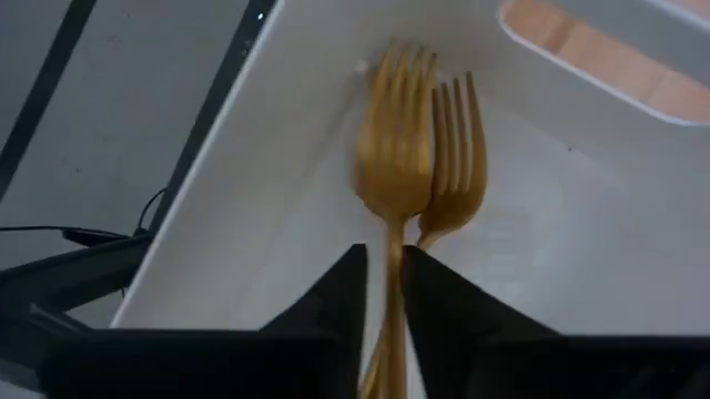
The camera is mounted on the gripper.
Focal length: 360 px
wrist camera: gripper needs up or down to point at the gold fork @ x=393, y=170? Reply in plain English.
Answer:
Up, in its own frame.
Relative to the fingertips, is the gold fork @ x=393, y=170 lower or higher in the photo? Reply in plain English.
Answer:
In the photo, the gold fork @ x=393, y=170 appears higher than the fingertips.
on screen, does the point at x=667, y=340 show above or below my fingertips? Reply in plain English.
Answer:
In the picture, the point at x=667, y=340 is below the fingertips.
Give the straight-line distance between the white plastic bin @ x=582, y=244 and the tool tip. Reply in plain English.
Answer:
Distance is 9 cm.
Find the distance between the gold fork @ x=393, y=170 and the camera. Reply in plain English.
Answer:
12 cm, roughly.
